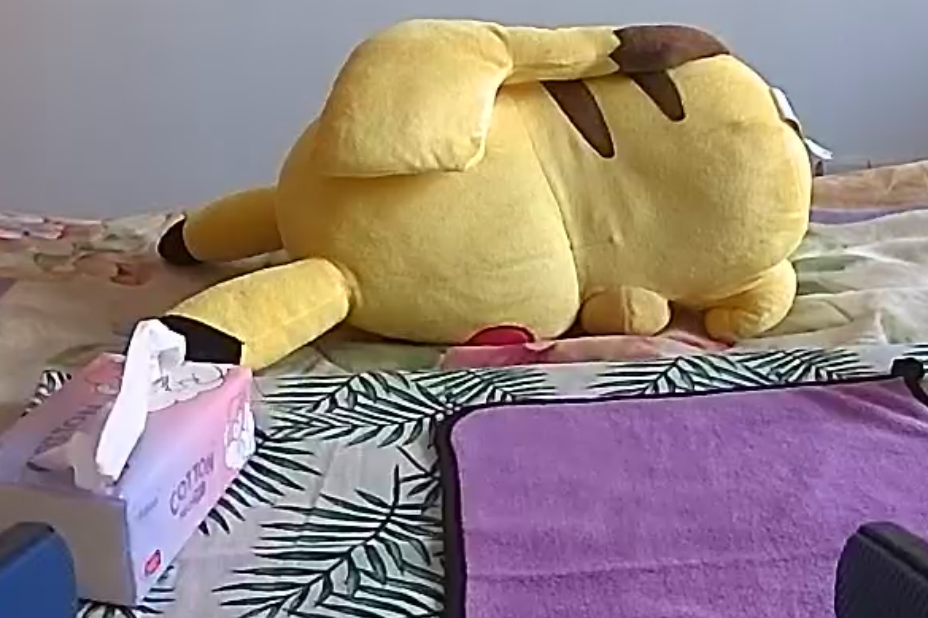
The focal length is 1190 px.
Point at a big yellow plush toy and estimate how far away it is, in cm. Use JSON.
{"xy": [545, 181], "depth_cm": 80.3}
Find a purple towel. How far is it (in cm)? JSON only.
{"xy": [652, 553], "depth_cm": 49.5}
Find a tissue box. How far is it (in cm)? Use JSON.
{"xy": [121, 525], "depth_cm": 45.6}
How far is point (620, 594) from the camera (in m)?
0.47
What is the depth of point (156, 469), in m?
0.48
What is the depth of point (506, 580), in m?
0.48
